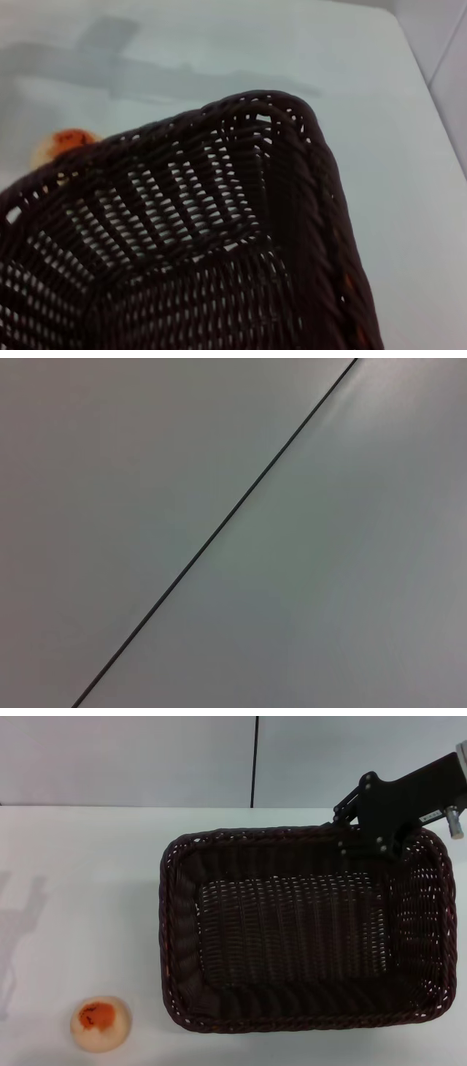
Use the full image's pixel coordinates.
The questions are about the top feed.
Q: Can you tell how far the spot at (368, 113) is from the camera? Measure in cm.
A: 61.5
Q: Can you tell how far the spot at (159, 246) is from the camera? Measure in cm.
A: 41.4
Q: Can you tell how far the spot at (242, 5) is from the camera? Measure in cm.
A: 75.6
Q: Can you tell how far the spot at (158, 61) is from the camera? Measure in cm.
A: 62.9
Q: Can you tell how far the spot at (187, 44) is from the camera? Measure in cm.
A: 66.6
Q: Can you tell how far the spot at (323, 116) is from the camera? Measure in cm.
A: 59.7
